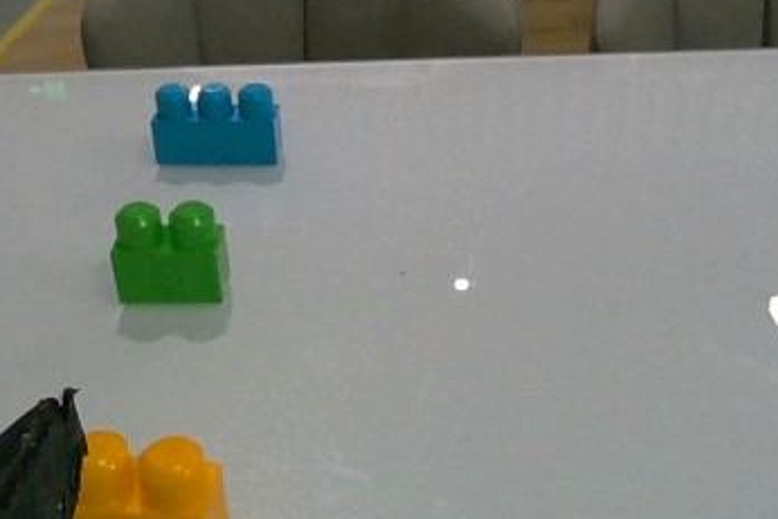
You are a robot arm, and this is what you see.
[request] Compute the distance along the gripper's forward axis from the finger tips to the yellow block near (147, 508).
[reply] 176 mm
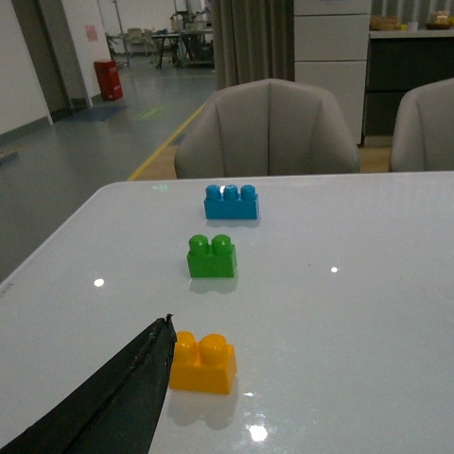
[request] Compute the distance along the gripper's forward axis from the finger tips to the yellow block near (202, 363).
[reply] 176 mm
